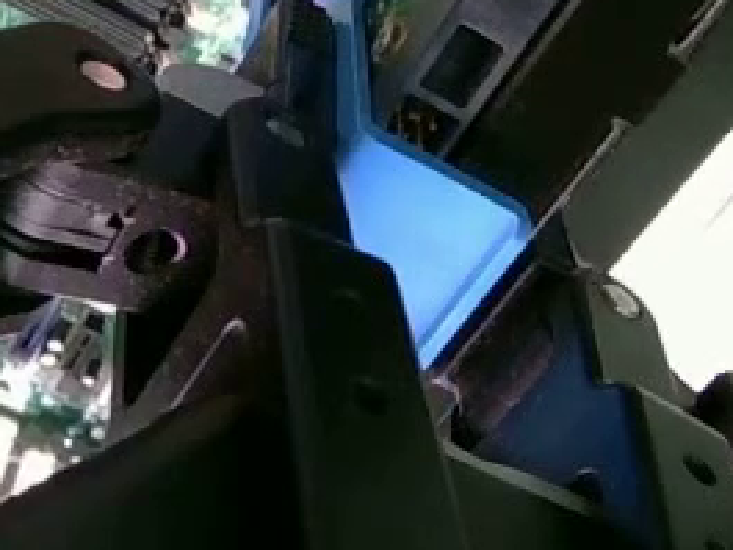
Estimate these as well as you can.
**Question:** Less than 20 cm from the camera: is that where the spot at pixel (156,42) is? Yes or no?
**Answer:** no

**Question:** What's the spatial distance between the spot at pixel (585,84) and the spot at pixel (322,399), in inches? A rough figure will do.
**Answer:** 3 in

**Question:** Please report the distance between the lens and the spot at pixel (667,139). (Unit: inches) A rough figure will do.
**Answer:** 9 in

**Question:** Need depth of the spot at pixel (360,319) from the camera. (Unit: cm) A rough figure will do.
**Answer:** 9 cm

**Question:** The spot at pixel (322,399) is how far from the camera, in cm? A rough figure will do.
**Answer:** 8 cm

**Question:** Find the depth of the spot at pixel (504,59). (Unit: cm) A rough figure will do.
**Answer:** 14 cm

